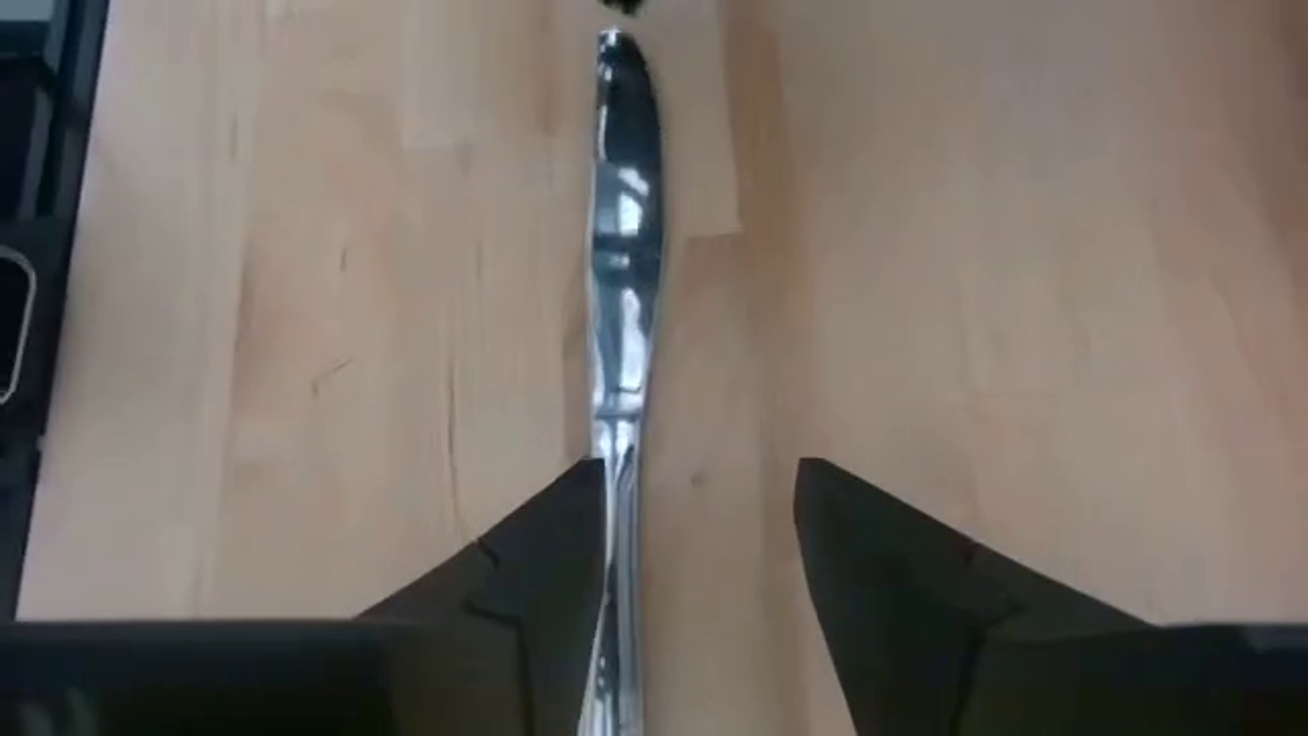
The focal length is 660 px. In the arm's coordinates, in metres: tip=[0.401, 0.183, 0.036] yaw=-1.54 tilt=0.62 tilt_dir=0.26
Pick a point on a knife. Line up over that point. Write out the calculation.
Knife: at (624, 195)
Spot straight below the gripper: (726, 497)
Gap right in the picture ≈ -0.024 m
Gap up in the picture ≈ 0.076 m
Picture right, in the arm's axes = (cos(yaw), sin(yaw)) = (cos(-1.54), sin(-1.54)) = (0.031, -1.000)
Picture up, in the arm's axes = (-sin(yaw), cos(yaw)) = (1.000, 0.031)
Move = gap right × picture right + gap up × picture up = -0.024 × (0.031, -1.000) + 0.076 × (1.000, 0.031) = (0.075, 0.026) m
Target = tip + move = (0.401, 0.183) + (0.075, 0.026) = (0.476, 0.209) m
Length of the move = √(0.075² + 0.026²) = 0.079 m
Lined up to begin with (within 0.02 m)? 0.079 ≥ 0.02, so no
